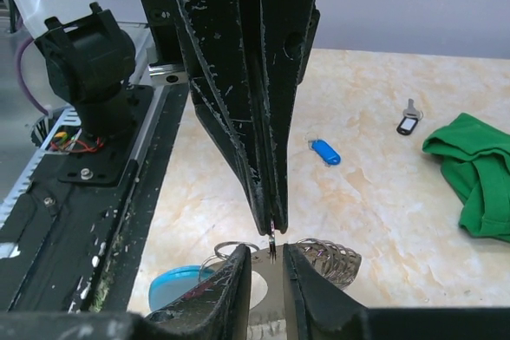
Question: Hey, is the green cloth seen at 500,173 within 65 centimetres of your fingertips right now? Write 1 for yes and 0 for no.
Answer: 1

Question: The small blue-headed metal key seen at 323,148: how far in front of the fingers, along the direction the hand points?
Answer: 27.1 centimetres

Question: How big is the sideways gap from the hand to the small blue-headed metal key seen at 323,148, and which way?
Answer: 6.6 centimetres to the right

